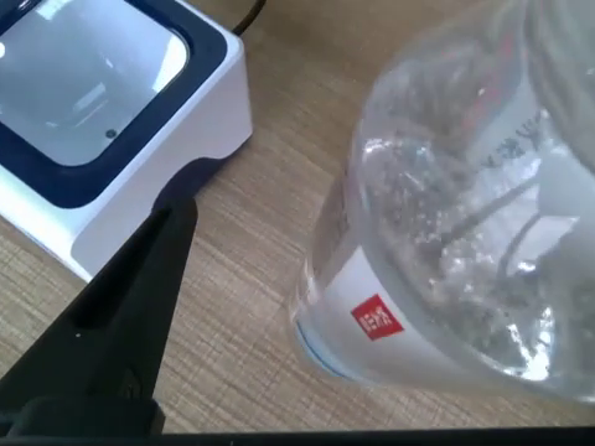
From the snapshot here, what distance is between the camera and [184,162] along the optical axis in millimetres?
184

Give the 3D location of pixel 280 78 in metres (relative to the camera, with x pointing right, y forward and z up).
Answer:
(-0.010, 0.247, 0.088)

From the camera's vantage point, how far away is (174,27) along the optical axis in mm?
178

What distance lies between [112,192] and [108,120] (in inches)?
1.33

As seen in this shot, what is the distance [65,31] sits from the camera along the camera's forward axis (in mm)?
174

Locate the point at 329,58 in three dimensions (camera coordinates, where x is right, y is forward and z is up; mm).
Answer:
(21, 256, 105)

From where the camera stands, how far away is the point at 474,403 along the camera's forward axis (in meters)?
0.194

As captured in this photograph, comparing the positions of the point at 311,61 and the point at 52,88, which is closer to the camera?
the point at 52,88

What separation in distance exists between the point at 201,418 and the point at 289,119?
16.3cm

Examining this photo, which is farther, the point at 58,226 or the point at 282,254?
the point at 282,254

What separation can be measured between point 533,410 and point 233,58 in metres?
0.221

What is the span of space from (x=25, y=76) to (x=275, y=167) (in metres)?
0.117

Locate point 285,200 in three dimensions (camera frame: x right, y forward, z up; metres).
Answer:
(-0.006, 0.221, 0.012)

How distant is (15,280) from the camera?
0.633 feet

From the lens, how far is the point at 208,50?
175mm

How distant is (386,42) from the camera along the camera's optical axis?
26.6cm

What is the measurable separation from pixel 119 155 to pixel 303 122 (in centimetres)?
11.3

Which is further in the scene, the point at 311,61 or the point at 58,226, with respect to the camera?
the point at 311,61

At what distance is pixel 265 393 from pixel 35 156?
13.6 centimetres

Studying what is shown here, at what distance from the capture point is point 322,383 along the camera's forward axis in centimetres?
19.0

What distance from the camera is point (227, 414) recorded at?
0.182 m
